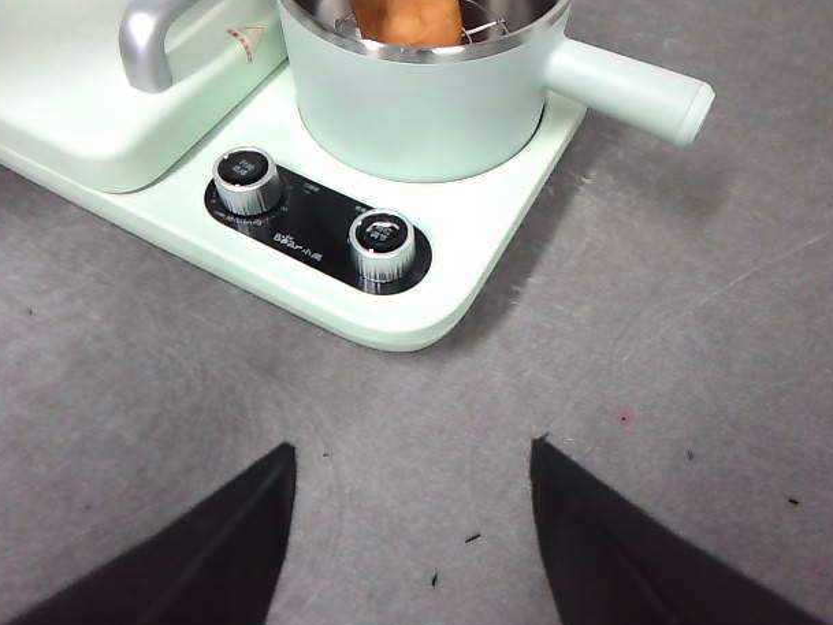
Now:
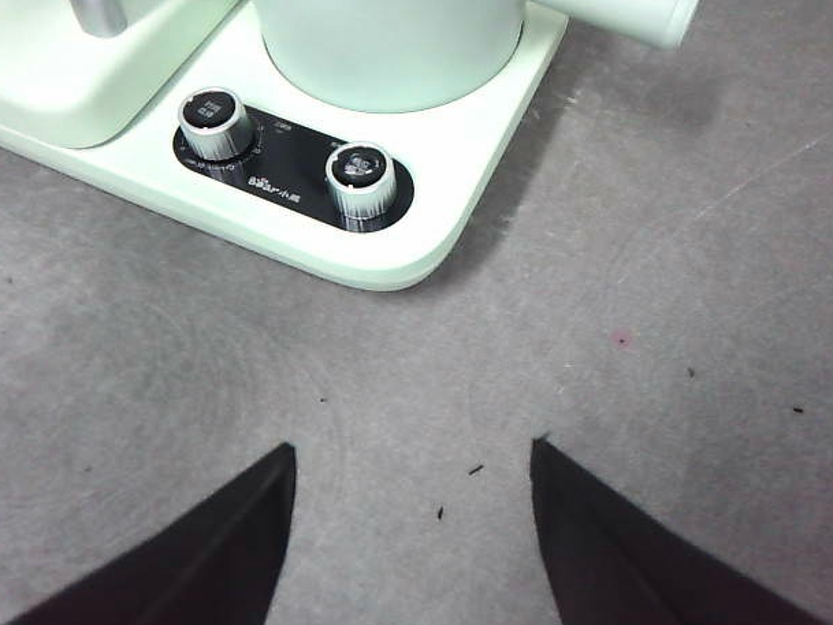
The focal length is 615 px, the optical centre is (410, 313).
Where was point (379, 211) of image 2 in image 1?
[397, 275]
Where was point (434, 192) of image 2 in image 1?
[450, 260]
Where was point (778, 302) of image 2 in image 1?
[778, 392]
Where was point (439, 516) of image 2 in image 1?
[433, 583]
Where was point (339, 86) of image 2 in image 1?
[368, 155]
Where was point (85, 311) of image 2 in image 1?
[101, 348]
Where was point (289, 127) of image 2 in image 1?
[317, 189]
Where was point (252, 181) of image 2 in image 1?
[277, 237]
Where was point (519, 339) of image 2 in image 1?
[522, 409]
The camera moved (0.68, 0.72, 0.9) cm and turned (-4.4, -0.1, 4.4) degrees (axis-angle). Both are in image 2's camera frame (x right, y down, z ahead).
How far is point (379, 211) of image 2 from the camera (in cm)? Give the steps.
In image 1: (397, 275)
Lens distortion: small
Without the rotation = (397, 275) rotated by (4.4, 0.1, -4.4) degrees = (393, 228)
Parallax in y = 228 - 211 = 17 px
Pixels from centre = 228 - 313 = -85 px
Depth = (focal length * move down - pixels from centre * move ahead) / parallax = (615 * 0.72 - (-85) * 0.9) / 17 = (442.8 - (-76.5)) / 17 = 519.3 / 17 = 30.5 cm
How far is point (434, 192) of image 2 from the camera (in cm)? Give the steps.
In image 1: (450, 260)
Lens distortion: small
Without the rotation = (450, 260) rotated by (4.4, 0.1, -4.4) degrees = (445, 209)
Parallax in y = 209 - 192 = 17 px
Pixels from centre = 209 - 313 = -104 px
Depth = (focal length * move down - pixels from centre * move ahead) / parallax = (615 * 0.72 - (-104) * 0.9) / 17 = (442.8 - (-93.6)) / 17 = 536.4 / 17 = 31.6 cm
